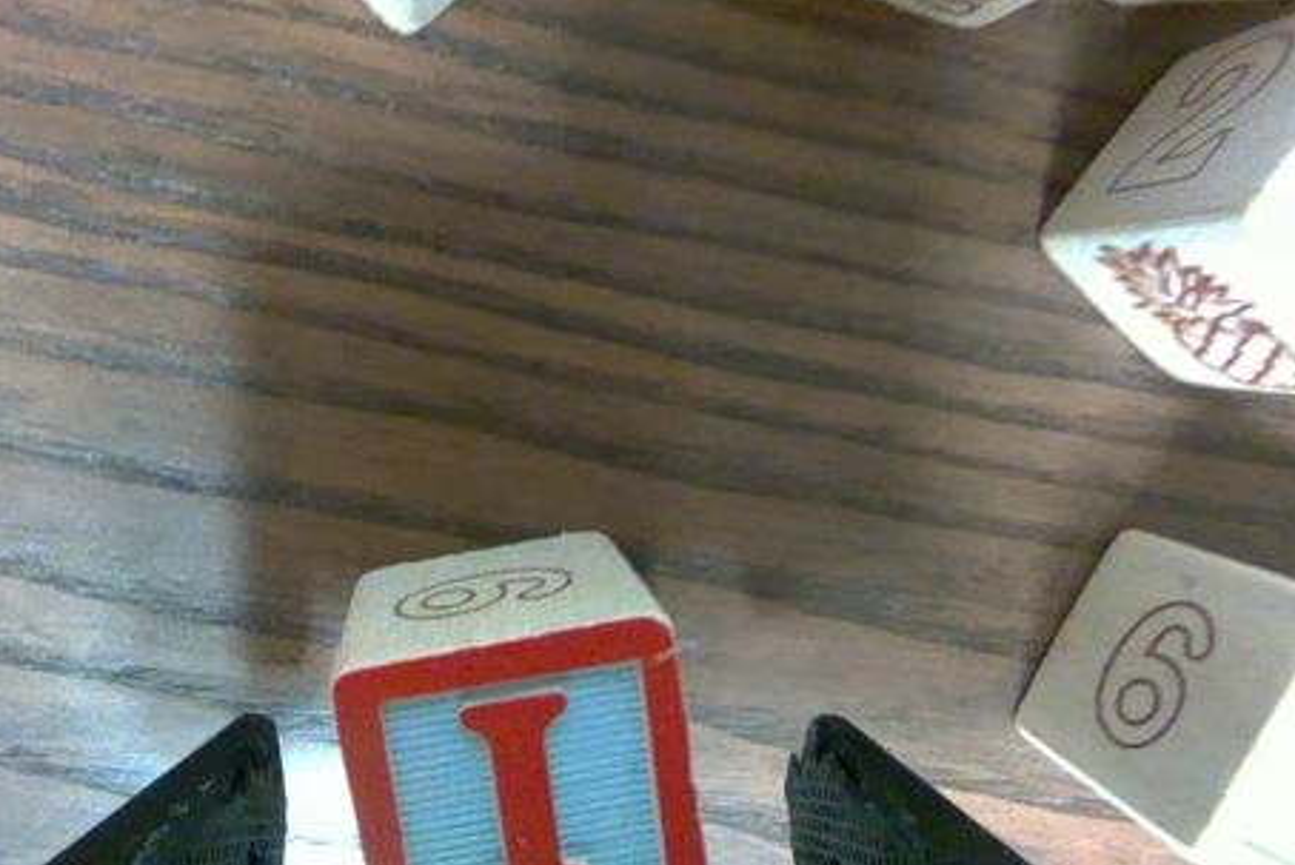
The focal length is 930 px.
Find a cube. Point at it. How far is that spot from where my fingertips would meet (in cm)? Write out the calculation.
Where the fingertips would meet: pixel (520, 771), depth ≈ 9.5 cm
Cube: pixel (1236, 226), depth ≈ 8.3 cm
Forward = object depth − fingertip depth = 8.3 − 9.5 = -1.2 cm
Right of the fingertips ≈ 6.5 cm
Down from the fingertips ≈ -5.3 cm
Straight-line distance = √(forward² + right² + down²) = √((-1.2)² + 6.5² + (-5.3)²) = 8.5 cm
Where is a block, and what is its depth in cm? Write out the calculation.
Pixel: (506, 686)
Edges: (351, 779), (682, 718)
Size in pixels = √((682 − 351)² + (779 − 718)²) = 337 px
Physical size ≈ 2.9 cm
Distance from the camera = focal length × physical size / size in pixels = 930 × 2.9 / 337 = 8.0 cm
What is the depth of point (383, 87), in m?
0.099
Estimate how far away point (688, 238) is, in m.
0.105
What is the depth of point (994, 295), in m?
0.110
